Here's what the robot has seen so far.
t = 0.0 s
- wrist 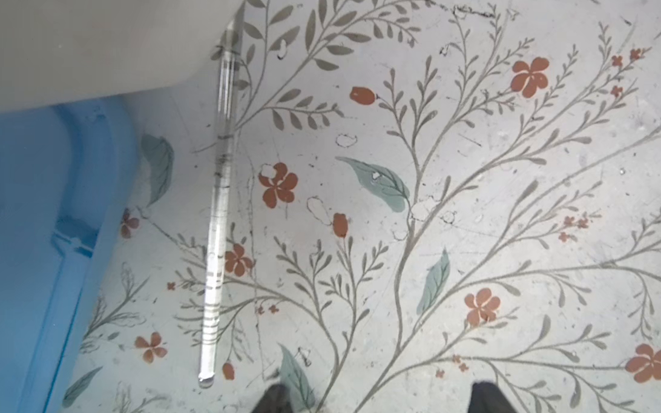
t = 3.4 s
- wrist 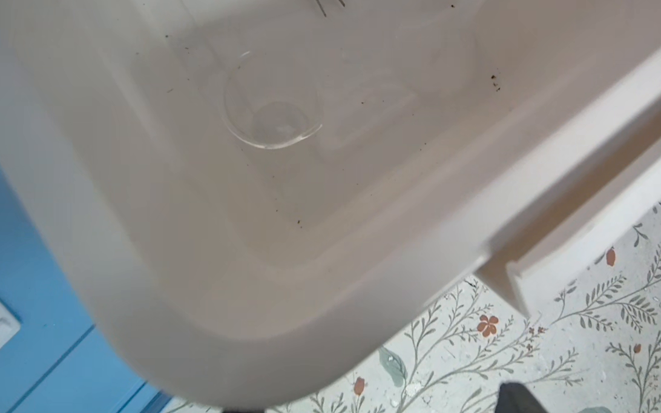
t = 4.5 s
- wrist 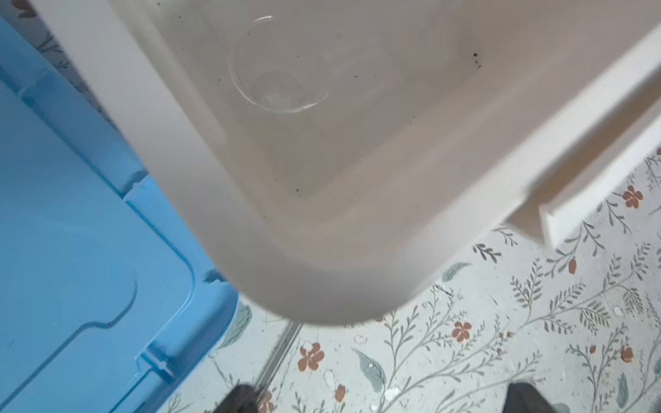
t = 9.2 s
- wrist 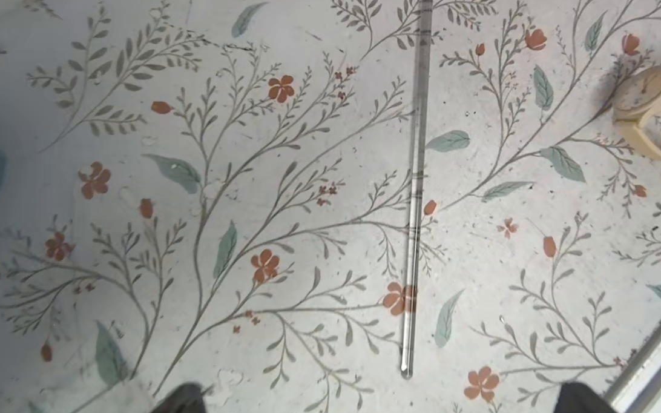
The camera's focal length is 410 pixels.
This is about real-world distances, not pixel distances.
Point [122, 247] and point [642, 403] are twenty-nine centimetres apart.
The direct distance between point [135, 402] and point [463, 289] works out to eighteen centimetres.
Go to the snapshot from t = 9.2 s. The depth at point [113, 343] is twenty-three centimetres.
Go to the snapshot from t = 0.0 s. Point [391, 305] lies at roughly seventeen centimetres from the camera.
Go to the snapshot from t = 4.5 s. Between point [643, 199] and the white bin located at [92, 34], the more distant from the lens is point [643, 199].
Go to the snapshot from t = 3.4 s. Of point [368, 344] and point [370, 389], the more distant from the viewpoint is point [370, 389].
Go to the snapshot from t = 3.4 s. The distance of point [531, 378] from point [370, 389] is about eleven centimetres.
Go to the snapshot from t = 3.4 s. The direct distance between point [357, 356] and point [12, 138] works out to eight centimetres.
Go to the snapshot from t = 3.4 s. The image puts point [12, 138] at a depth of nine centimetres.
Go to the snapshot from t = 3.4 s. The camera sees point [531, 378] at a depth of twenty-six centimetres.
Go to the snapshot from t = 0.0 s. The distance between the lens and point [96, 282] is nineteen centimetres.
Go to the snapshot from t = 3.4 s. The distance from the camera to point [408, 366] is twenty-six centimetres.
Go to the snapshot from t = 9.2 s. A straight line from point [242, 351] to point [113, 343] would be six centimetres long.
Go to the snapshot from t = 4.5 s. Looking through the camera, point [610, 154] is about ten centimetres away.
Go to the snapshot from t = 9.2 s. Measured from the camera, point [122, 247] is twenty-three centimetres away.
